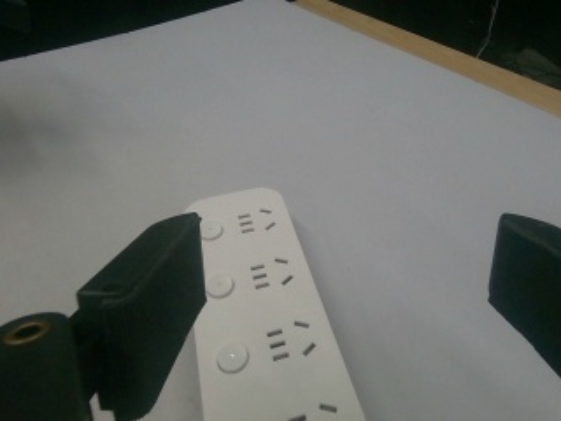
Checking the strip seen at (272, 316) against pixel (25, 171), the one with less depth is the strip seen at (272, 316).
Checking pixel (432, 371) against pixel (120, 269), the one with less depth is pixel (120, 269).
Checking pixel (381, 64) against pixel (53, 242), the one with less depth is pixel (53, 242).
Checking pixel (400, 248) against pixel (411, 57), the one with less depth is pixel (400, 248).
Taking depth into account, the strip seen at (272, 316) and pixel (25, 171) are 275 millimeters apart.
